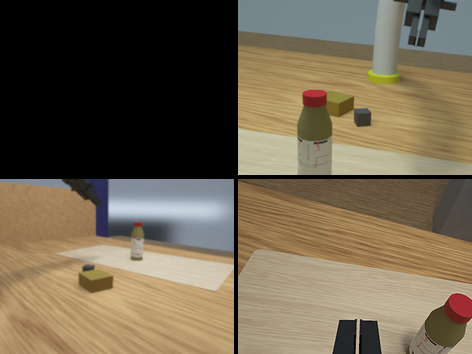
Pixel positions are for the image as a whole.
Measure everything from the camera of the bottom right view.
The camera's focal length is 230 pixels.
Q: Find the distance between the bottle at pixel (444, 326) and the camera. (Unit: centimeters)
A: 24.5 centimeters from the camera.
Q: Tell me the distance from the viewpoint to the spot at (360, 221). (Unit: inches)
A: Estimated at 21.5 inches.
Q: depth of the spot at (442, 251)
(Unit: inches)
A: Around 20.0 inches.
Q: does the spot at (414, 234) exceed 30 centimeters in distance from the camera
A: Yes.
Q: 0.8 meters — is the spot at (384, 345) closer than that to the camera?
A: Yes.
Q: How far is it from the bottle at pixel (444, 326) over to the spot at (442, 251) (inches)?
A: About 11.7 inches apart.
